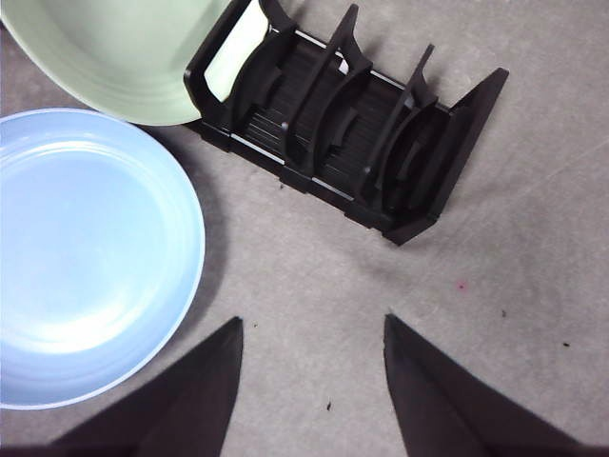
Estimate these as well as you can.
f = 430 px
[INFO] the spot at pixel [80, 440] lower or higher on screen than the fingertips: lower
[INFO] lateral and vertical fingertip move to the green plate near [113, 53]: left 130mm, up 76mm
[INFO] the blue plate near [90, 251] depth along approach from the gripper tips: 176mm
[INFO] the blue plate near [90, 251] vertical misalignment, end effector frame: down 55mm
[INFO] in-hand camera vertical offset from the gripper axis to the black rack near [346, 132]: up 19mm
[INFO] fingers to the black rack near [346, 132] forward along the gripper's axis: 242mm
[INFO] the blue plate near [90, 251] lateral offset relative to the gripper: left 158mm
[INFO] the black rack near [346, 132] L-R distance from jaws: right 27mm
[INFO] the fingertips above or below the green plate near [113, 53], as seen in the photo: below
